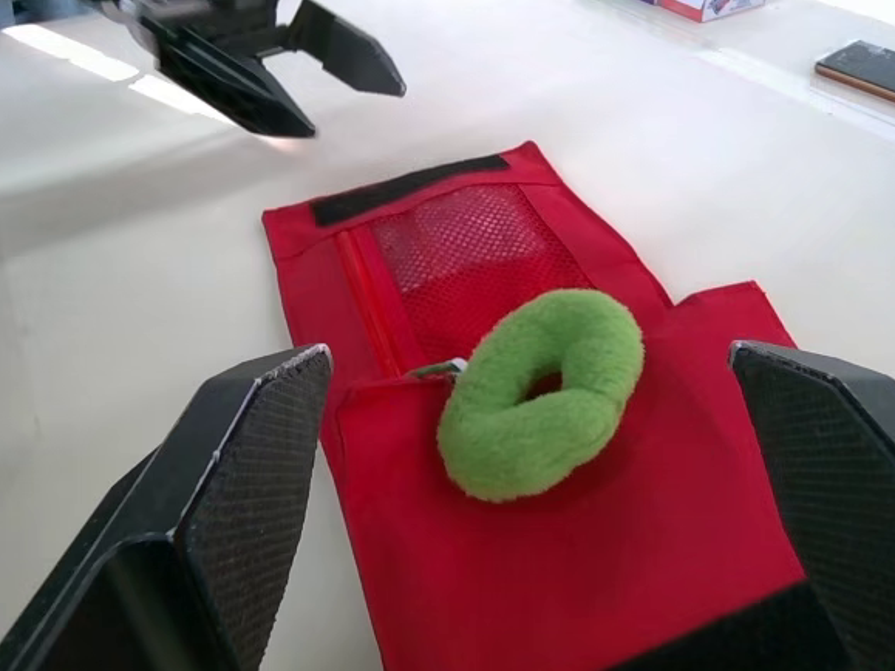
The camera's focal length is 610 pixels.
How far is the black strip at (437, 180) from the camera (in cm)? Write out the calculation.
True size ≈ 12.4 cm
Edges: (314, 214), (506, 162)
Size in the image = √((506 − 314)² + (214 − 162)²) = 199 px
Distance = focal length × true size / size in the image = 610 × 12.4 / 199 = 38.0 cm
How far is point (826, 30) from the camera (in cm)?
53.1
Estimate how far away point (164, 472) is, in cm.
6.3
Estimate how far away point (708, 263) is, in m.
0.314
